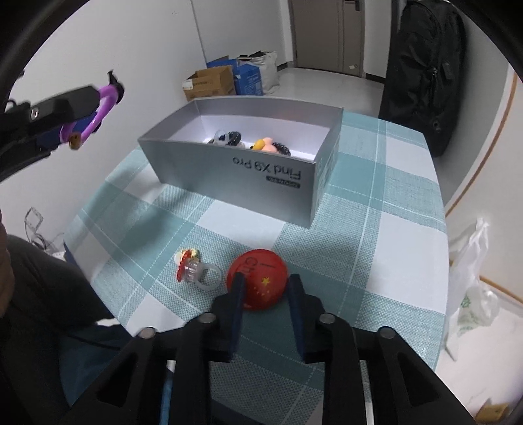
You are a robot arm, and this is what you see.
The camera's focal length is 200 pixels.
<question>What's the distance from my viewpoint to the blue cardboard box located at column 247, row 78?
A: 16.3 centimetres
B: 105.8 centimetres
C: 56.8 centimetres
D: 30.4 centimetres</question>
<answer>B</answer>
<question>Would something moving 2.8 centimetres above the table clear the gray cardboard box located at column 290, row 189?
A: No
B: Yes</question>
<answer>A</answer>
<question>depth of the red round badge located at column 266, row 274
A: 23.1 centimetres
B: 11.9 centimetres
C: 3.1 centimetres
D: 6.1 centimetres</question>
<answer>B</answer>
